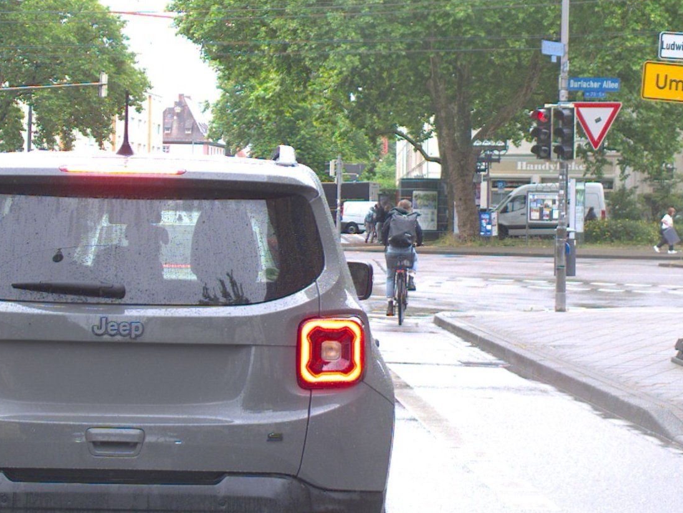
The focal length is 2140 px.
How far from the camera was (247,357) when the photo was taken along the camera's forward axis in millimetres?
6491

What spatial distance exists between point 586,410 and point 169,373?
10.7m

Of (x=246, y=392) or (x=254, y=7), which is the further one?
(x=254, y=7)

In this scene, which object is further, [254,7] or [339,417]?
[254,7]

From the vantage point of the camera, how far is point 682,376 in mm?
18400

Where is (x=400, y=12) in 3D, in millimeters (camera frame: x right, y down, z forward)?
(2040, -8345, 73812)

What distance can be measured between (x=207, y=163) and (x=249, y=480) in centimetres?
137

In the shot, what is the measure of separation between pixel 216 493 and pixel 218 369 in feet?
1.22

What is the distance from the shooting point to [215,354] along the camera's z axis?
6448 mm

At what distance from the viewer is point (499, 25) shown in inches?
2894

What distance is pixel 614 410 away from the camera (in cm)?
1701

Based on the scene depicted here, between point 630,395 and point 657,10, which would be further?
point 657,10

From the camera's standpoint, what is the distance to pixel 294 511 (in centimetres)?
650

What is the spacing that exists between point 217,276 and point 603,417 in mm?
10152

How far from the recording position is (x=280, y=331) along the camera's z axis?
21.3 feet

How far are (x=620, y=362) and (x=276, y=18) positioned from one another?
57.9 metres

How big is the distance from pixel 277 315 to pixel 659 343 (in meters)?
16.7

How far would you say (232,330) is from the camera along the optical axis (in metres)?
6.45

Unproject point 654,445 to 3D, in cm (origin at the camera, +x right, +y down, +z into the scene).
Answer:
(208, 124, 1431)

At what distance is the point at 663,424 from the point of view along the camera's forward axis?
1538 cm

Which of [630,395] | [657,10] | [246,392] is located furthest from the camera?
[657,10]

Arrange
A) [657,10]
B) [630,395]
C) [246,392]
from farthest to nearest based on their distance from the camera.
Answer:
1. [657,10]
2. [630,395]
3. [246,392]

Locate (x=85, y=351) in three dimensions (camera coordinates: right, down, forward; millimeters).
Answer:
(-748, 276, 6221)
